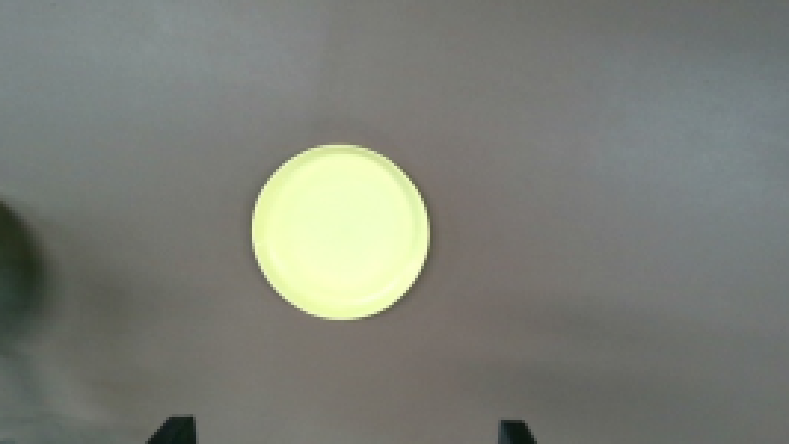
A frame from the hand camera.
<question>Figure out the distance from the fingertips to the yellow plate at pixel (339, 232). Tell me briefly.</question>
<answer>0.395 metres, roughly.</answer>
